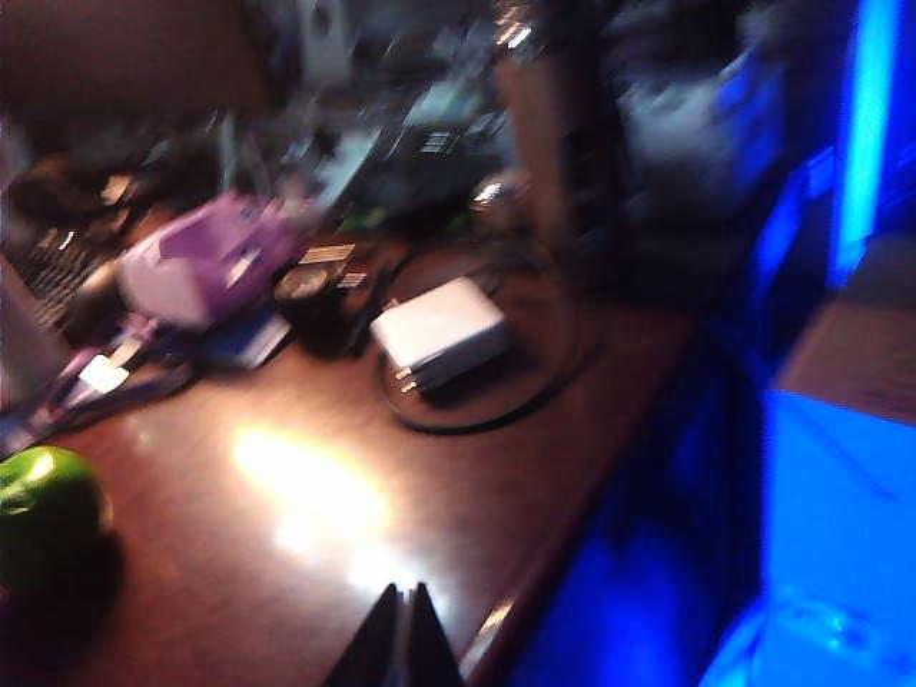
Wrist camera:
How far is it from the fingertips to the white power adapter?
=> approximately 368 mm
